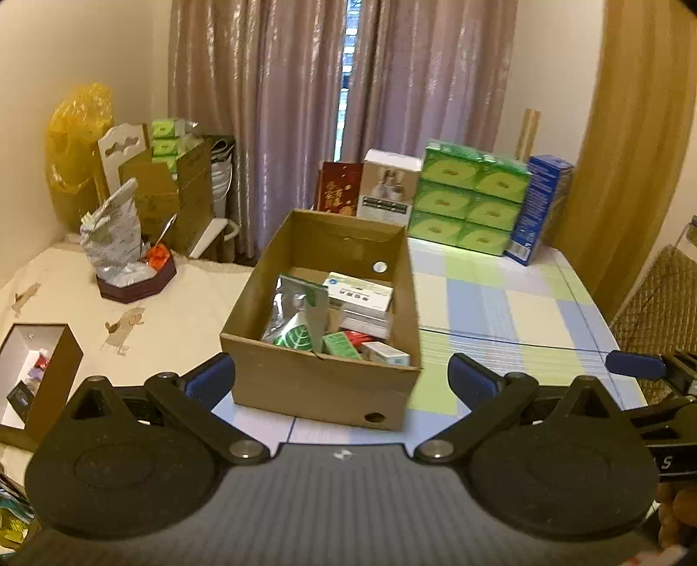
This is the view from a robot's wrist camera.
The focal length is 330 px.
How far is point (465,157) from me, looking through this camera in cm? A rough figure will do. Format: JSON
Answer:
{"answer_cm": 65}
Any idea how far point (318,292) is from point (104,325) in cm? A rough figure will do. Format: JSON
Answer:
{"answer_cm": 74}
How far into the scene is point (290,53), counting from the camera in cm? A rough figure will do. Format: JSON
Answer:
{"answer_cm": 132}
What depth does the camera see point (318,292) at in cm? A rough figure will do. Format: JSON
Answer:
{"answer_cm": 47}
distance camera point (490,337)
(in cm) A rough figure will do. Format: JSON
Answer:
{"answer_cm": 54}
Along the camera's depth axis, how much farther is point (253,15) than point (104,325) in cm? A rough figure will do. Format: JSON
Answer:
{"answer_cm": 40}
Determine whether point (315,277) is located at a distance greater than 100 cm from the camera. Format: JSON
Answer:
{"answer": false}
